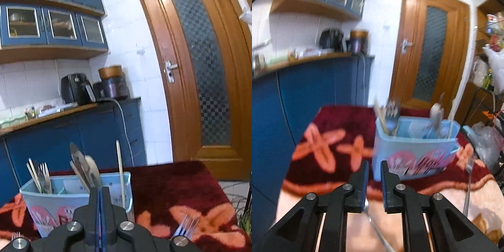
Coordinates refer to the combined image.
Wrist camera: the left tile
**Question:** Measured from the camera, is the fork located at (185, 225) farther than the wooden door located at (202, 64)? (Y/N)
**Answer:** N

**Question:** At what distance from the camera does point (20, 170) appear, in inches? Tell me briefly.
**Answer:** From the viewpoint of this photo, point (20, 170) is 28in away.

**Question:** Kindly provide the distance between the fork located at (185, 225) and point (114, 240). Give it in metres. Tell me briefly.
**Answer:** distance from the fork located at (185, 225) to point (114, 240) is roughly 0.26m

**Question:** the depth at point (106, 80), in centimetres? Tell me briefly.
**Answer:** Relative to the camera, point (106, 80) sits at a depth of 150cm.

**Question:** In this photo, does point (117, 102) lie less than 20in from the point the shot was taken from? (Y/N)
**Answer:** N

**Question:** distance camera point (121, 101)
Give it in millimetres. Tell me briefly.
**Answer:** Point (121, 101) has a depth from the camera of 1410mm.

